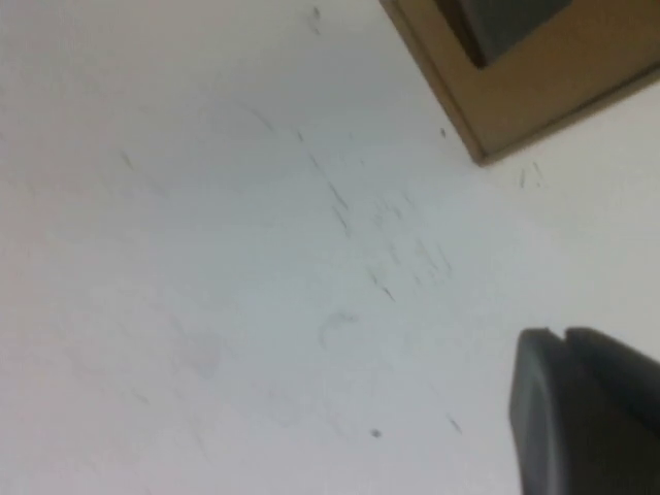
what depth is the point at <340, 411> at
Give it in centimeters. 30.1 cm, roughly.
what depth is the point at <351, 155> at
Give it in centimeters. 35.0 cm, roughly.
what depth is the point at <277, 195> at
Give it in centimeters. 32.2 cm, roughly.
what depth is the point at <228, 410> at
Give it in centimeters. 27.7 cm, roughly.
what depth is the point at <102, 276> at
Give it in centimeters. 27.2 cm, roughly.
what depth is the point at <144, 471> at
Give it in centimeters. 25.5 cm, roughly.
